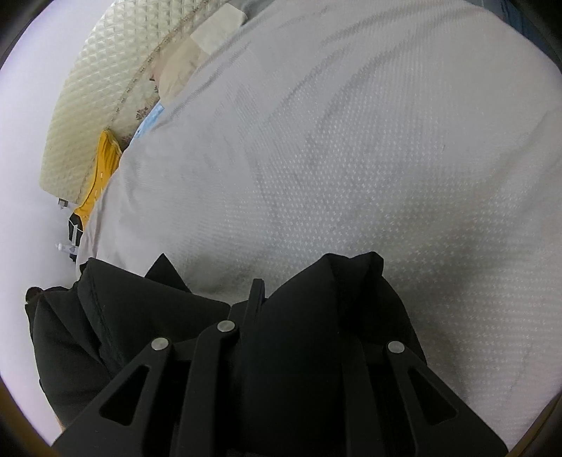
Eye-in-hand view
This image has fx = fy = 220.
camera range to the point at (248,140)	24.8 cm
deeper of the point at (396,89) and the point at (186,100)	the point at (186,100)
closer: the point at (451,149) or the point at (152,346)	the point at (152,346)
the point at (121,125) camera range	72.2 cm
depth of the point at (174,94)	48.4 cm
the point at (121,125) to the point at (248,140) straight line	93.1 cm
